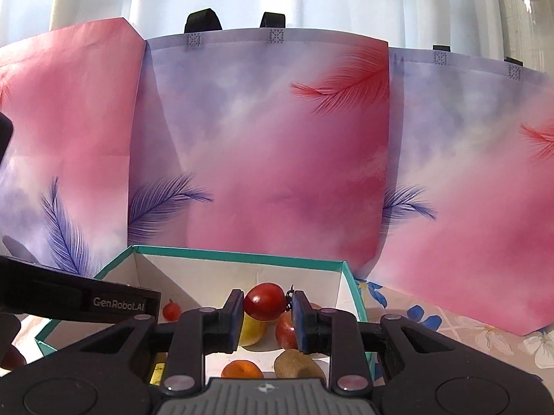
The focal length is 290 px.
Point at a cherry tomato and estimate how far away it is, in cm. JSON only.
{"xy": [265, 301], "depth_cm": 13.6}
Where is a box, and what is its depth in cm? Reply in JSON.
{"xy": [193, 278], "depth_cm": 38.3}
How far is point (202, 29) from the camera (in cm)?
35.7
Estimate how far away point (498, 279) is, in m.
0.341
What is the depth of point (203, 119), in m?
0.403
